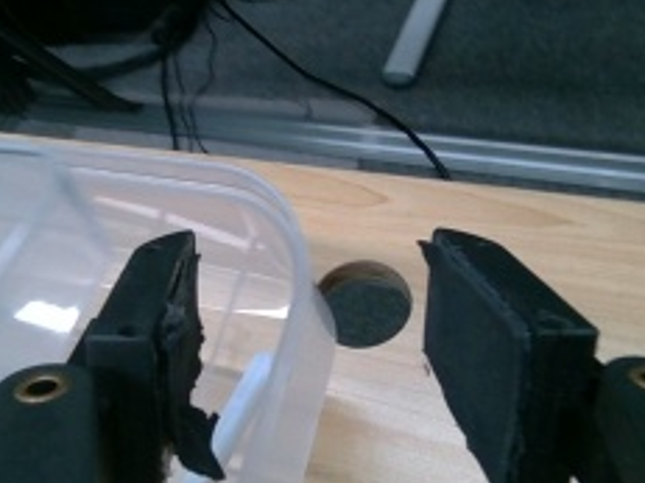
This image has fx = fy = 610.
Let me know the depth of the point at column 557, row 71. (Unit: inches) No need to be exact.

About 53 inches from the camera.

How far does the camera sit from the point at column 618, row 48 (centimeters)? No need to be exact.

The point at column 618, row 48 sits about 135 centimeters away.

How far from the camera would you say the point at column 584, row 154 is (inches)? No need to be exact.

The camera is 47 inches from the point at column 584, row 154.

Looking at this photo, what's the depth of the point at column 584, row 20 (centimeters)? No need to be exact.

It's roughly 142 centimeters from the lens.

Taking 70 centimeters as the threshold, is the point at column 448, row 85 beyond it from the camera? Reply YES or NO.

YES

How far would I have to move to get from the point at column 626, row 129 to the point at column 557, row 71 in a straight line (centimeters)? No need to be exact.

Best guess: 21 centimeters.

